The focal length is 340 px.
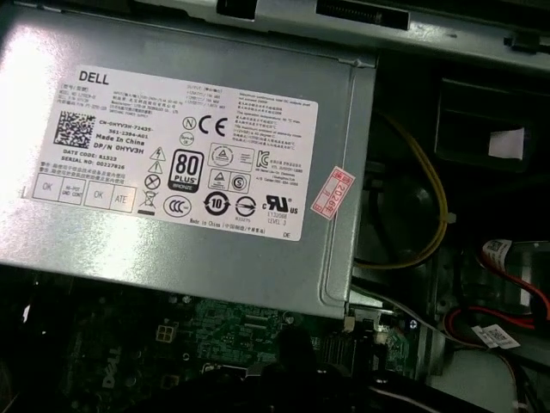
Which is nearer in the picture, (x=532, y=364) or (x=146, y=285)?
(x=146, y=285)

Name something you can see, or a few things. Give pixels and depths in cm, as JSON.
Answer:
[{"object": "power supply", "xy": [180, 163], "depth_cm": 9.8}]

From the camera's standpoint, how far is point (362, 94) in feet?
0.342

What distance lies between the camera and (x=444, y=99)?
10.7cm

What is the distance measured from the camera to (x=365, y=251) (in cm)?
25.1

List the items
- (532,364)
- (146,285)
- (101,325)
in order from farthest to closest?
(101,325)
(532,364)
(146,285)

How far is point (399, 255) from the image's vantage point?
9.95 inches

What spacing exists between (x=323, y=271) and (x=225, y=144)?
46mm

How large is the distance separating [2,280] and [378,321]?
22.3 centimetres

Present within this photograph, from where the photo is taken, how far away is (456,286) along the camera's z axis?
184 mm

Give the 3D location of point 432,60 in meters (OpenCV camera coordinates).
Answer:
(0.048, -0.045, 0.102)

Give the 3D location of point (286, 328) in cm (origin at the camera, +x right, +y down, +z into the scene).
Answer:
(0.8, 8.0, 23.0)

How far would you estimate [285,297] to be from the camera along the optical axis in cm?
9.5

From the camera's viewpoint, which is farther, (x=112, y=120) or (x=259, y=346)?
(x=259, y=346)

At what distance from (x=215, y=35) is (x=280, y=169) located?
0.153 ft

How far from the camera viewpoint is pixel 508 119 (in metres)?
0.108

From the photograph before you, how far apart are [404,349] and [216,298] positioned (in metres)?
0.189

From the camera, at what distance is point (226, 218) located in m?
0.097
